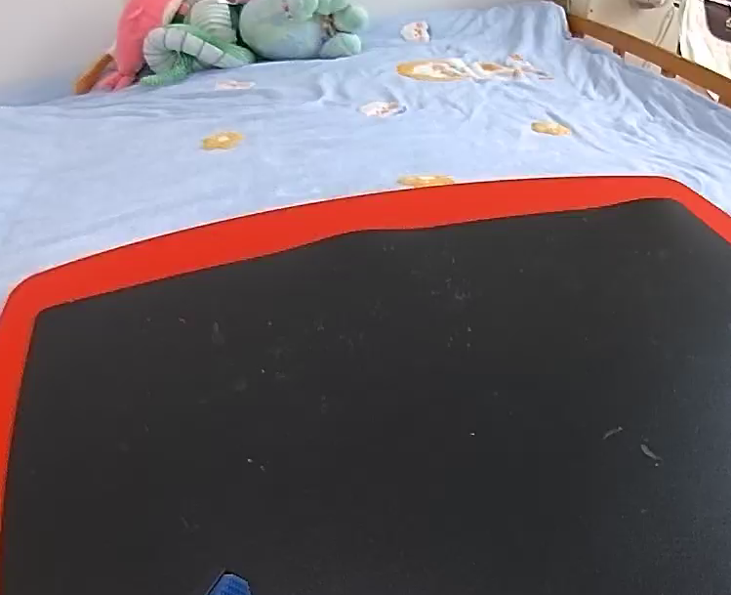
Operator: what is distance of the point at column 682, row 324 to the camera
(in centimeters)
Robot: ~41.3 centimeters
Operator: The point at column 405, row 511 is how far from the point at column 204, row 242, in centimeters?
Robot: ~33.0 centimeters
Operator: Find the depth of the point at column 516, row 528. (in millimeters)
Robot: ~281 millimeters
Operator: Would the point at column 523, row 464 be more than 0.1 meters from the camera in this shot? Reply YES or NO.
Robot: YES
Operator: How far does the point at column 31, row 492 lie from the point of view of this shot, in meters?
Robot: ~0.314 meters
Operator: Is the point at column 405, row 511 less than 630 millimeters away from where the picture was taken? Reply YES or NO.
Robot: YES
